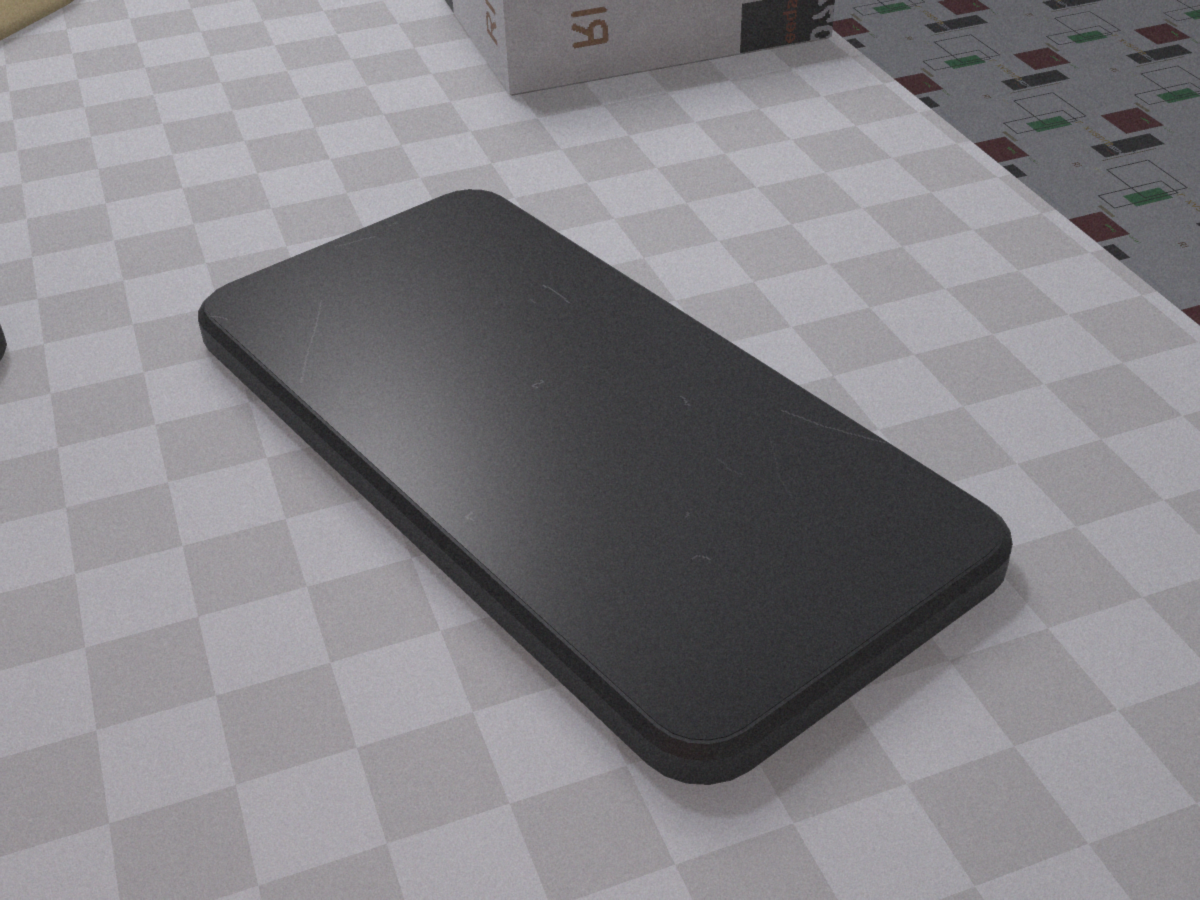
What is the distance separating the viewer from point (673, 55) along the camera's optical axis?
13.70 inches

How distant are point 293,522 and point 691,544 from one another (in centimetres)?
6.5

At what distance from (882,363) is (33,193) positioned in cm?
18.7

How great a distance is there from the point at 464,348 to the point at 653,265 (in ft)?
0.170

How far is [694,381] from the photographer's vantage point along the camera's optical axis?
0.786 feet

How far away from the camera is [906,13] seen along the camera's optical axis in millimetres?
2536

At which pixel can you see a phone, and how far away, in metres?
[610, 477], 0.221 metres

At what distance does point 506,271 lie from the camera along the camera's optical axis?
267mm

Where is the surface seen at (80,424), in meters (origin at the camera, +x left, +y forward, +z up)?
(0.090, 0.248, 0.004)

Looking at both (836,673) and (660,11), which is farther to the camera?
(660,11)

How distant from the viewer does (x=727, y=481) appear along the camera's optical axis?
220 mm

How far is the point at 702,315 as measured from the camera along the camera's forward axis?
26.9 cm

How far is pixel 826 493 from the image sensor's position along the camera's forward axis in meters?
0.217

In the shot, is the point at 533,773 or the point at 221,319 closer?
the point at 533,773

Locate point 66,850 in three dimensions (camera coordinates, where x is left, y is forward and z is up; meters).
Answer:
(0.068, 0.181, -0.051)

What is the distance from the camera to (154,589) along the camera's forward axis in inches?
8.53

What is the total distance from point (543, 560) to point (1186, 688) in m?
0.091

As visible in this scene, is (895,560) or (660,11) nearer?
(895,560)
